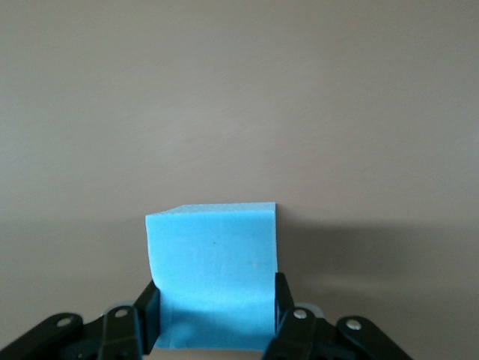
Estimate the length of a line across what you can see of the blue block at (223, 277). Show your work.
Actual size ~ 5.4 cm
Endpoints: (153, 280), (274, 276)
Apparent size = sqrt((274 - 153)**2 + (280 - 276)**2) = 121 px
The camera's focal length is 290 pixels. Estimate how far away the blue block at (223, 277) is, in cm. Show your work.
Distance = focal length * actual size / apparent size = 290 * 5.4 / 121 = 12.9 cm
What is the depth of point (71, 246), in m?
0.202
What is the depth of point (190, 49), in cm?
19.6
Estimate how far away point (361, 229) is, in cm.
18.2
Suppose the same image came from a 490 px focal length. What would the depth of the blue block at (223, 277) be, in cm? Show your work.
Distance = focal length * actual size / apparent size = 490 * 5.4 / 121 = 21.9 cm
